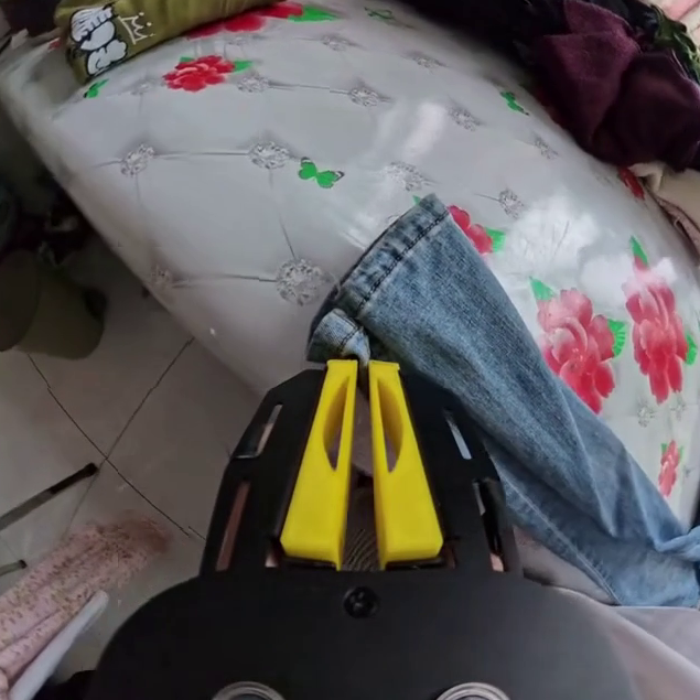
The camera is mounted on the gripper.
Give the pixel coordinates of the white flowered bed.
<276, 143>

